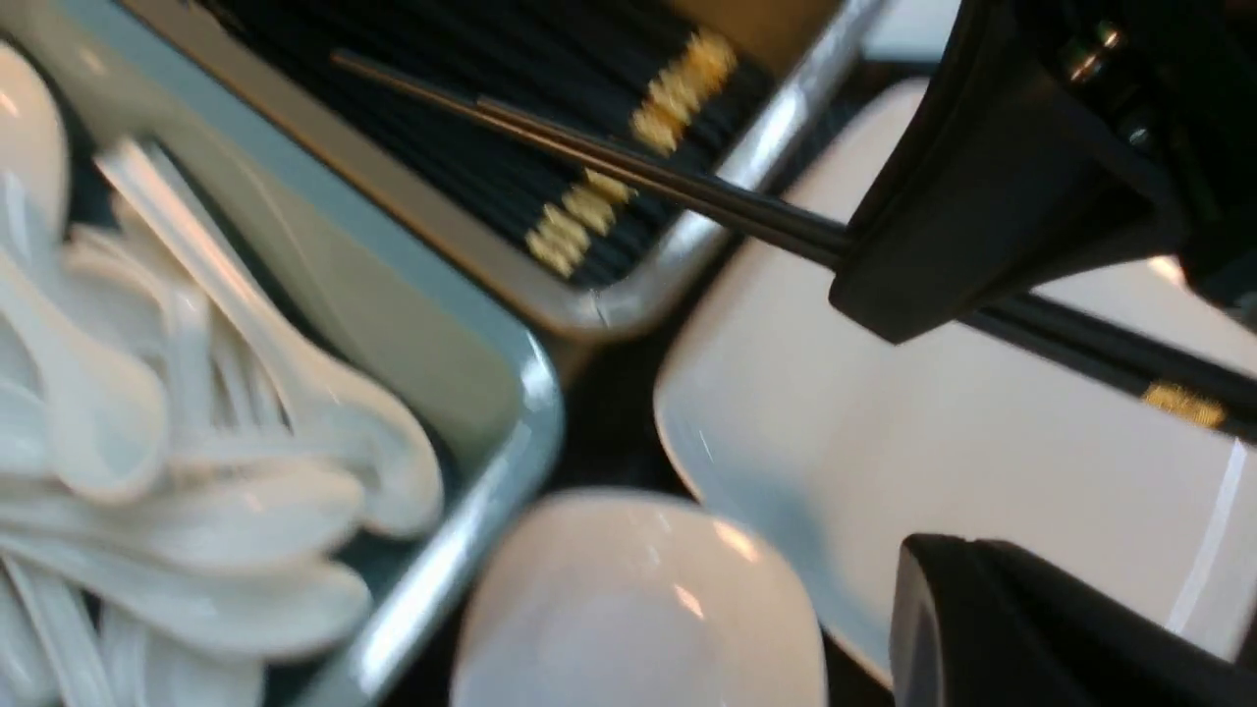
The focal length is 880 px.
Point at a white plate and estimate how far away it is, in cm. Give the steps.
Pixel: (643, 610)
Opposite edges: (472, 598), (807, 598)
Size in pixels = 807 − 472 = 335 px
Actual size ≈ 11.9 cm
Distance from the camera = focal length × actual size / size in pixels = 880 × 11.9 / 335 = 31.3 cm
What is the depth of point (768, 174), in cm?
31.0
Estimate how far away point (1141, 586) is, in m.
0.36
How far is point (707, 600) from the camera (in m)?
0.33
